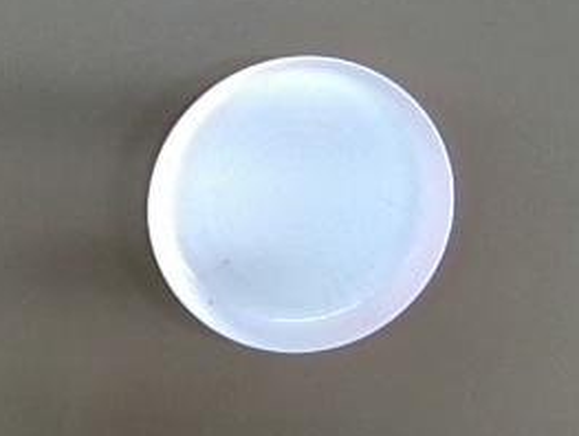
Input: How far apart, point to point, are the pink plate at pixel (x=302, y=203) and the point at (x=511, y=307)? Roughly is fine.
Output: Approximately 16 cm
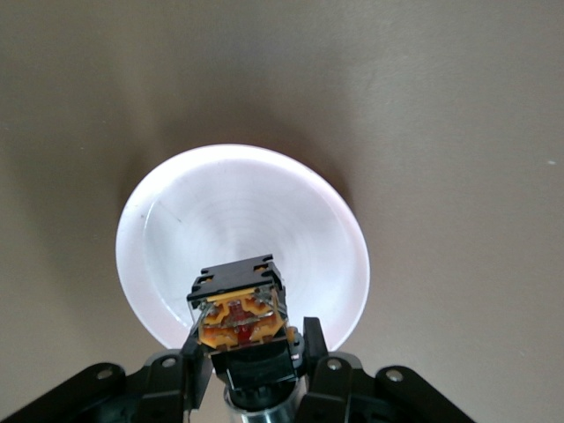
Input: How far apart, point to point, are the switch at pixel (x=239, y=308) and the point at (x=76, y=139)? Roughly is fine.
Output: Approximately 20 cm
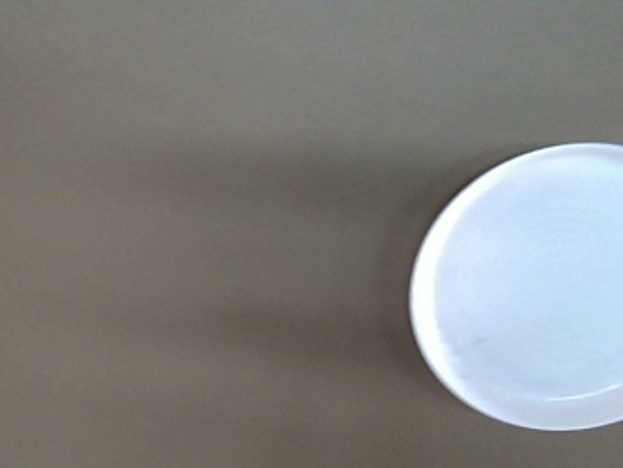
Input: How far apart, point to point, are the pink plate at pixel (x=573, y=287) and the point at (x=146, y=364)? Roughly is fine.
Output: Approximately 29 cm
